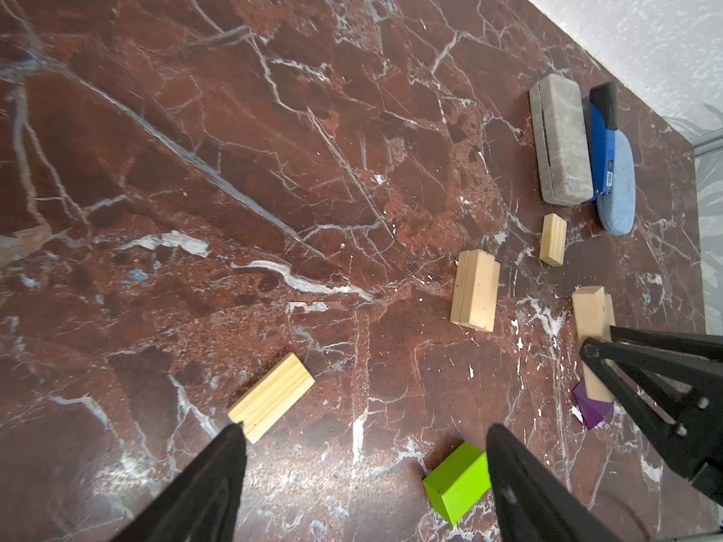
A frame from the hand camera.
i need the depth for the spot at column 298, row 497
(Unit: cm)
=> Around 24.9 cm
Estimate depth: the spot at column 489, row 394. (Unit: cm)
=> Around 34.0 cm
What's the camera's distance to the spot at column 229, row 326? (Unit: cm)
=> Around 24.3 cm
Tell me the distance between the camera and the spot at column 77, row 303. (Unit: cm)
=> Around 20.8 cm
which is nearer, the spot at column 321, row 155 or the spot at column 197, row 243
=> The spot at column 197, row 243
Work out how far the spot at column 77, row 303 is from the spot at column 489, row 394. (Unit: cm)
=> Around 37.5 cm
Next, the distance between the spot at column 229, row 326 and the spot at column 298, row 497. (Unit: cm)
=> Around 14.2 cm
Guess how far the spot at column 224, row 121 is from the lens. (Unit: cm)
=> Around 25.9 cm
